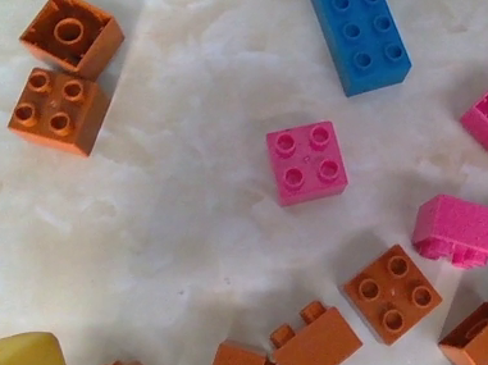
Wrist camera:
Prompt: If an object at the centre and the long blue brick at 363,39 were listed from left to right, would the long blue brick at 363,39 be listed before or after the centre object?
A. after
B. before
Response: A

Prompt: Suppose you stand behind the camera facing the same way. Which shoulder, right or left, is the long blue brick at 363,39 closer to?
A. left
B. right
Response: B

